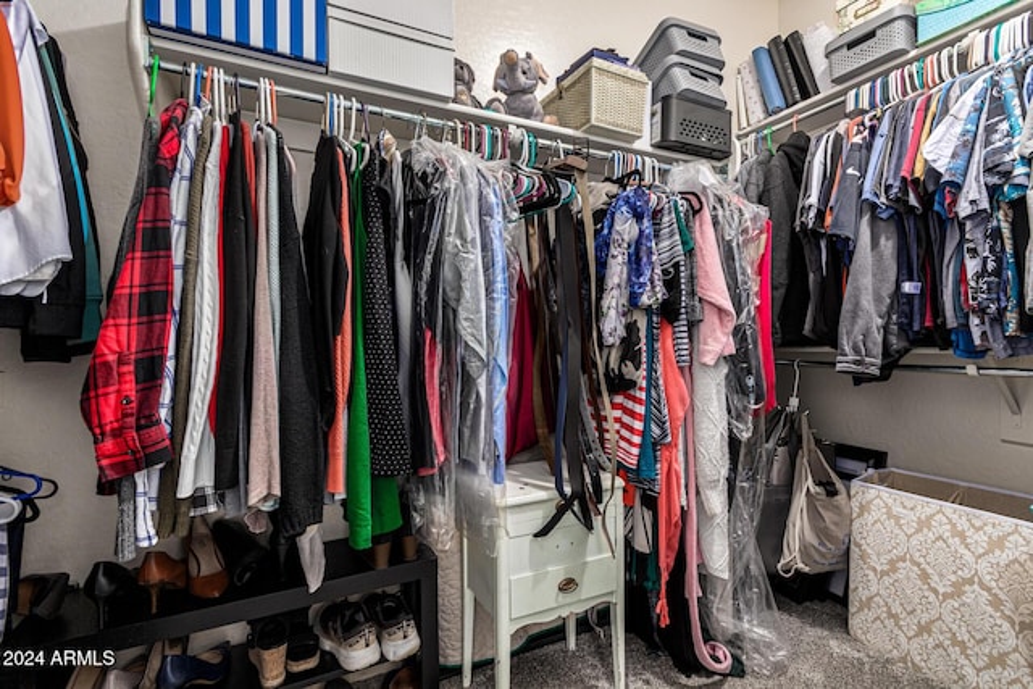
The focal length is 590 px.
### Quick one: the orange garment at (342, 359) nearer the lens than the gray plastic storage bin at (681, 45)?
A. Yes
B. No
A

### Depth of the wicker basket from the viewer?
A. 8.19 m
B. 3.73 m
C. 1.70 m
D. 17.98 m
C

### How far is the red garment at (138, 331) from me, looking through this camera?
A. 0.47 m
B. 1.02 m
C. 2.24 m
D. 0.21 m
B

### distance the red garment at (138, 331) and the gray plastic storage bin at (681, 45)
A. 1.75 m
B. 1.09 m
C. 4.52 m
D. 2.81 m
A

### checking depth order, the spot at pixel (457, 196) or the spot at pixel (281, 342) nearer the camera?
A. the spot at pixel (457, 196)
B. the spot at pixel (281, 342)
B

